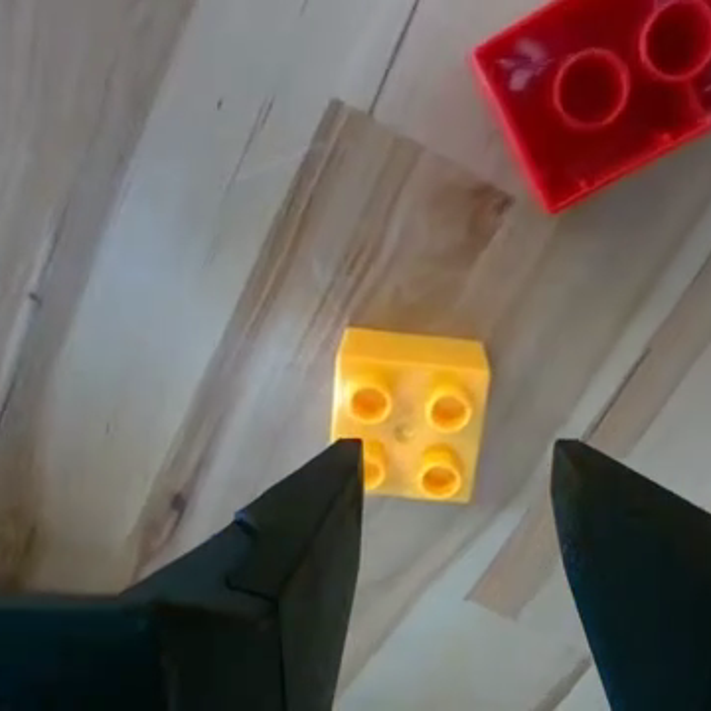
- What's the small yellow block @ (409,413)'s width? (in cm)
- 3.1 centimeters
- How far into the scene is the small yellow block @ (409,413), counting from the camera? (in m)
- 0.135 meters
